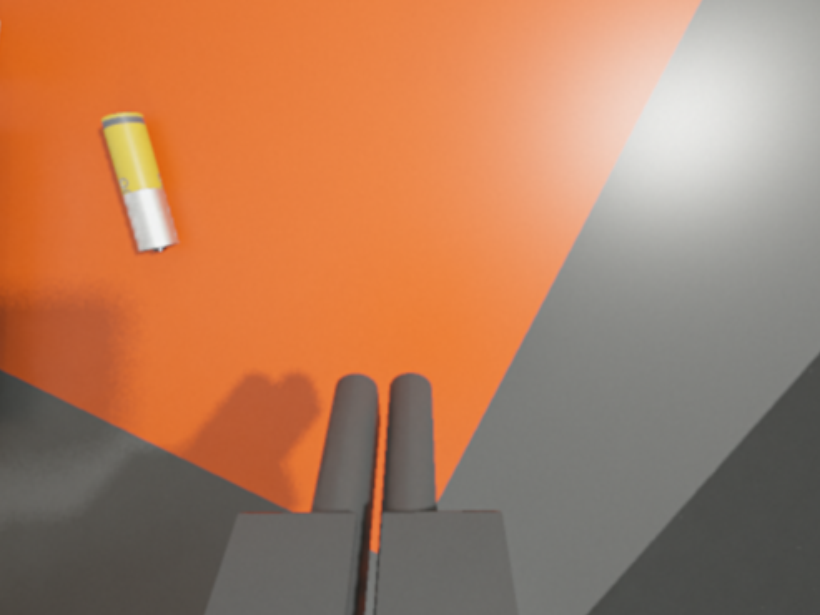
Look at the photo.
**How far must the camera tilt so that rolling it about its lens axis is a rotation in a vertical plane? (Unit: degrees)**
77 deg

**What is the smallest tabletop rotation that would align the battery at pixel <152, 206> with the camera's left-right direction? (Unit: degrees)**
77 deg

